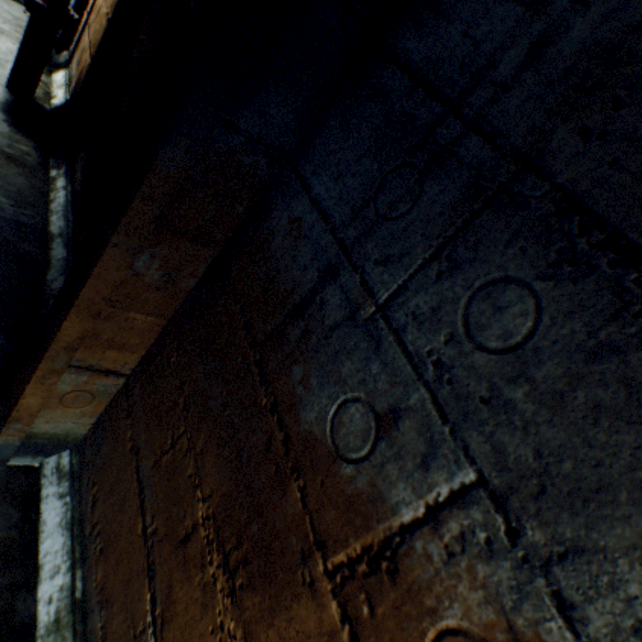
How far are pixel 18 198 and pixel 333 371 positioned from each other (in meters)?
2.80

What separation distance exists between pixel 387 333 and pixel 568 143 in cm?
40

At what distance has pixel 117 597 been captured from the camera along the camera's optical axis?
138cm

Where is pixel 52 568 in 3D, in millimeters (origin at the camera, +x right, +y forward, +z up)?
(-933, 1614, -854)

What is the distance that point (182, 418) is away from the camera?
52.5 inches

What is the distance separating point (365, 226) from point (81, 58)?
13.2 ft

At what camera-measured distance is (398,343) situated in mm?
875

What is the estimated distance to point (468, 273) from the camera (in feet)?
2.65

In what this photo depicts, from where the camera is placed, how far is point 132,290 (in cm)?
138

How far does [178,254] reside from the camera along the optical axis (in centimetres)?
134

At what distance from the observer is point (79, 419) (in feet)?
5.73

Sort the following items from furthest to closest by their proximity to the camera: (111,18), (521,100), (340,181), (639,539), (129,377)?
1. (111,18)
2. (129,377)
3. (340,181)
4. (521,100)
5. (639,539)

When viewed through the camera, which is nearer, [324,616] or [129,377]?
[324,616]

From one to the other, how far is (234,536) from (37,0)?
3917 mm

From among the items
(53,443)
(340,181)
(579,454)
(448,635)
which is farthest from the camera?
(53,443)

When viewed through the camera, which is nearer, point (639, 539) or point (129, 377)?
point (639, 539)

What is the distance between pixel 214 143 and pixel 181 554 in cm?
102

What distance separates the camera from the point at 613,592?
1.97 feet

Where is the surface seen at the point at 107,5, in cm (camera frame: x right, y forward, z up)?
(-166, 345, 244)

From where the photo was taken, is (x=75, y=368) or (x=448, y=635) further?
(x=75, y=368)

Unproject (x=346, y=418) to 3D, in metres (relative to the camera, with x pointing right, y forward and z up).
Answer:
(0.04, 0.92, -0.18)

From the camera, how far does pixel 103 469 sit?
1635 millimetres

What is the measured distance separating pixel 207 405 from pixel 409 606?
0.69 meters
